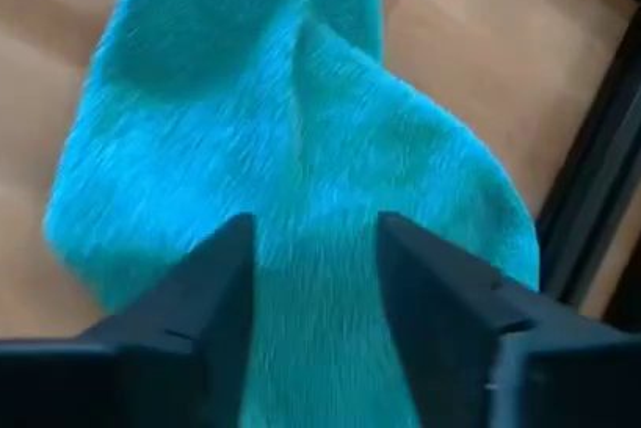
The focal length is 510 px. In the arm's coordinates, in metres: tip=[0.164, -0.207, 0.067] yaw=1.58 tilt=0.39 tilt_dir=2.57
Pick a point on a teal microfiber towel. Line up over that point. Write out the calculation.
Teal microfiber towel: pixel (249, 116)
Spot straight below the gripper: (274, 200)
Offset right in the picture ≈ -0.008 m
Offset up in the picture ≈ 0.026 m
Picture right, in the arm's axes = (cos(yaw), sin(yaw)) = (cos(1.58), sin(1.58)) = (-0.009, 1.000)
Picture up, in the arm's axes = (-sin(yaw), cos(yaw)) = (-1.000, -0.009)
Move = offset right · picture right + offset up · picture up = -0.008 · (-0.009, 1.000) + 0.026 · (-1.000, -0.009) = (-0.026, -0.008) m
New position = tip + move = (0.164, -0.207) + (-0.026, -0.008) = (0.138, -0.215) m
Length of the move = √((-0.026)² + (-0.008)²) = 0.027 m
Lined up before moving (within 0.02 m)? 0.027 ≥ 0.02, so no
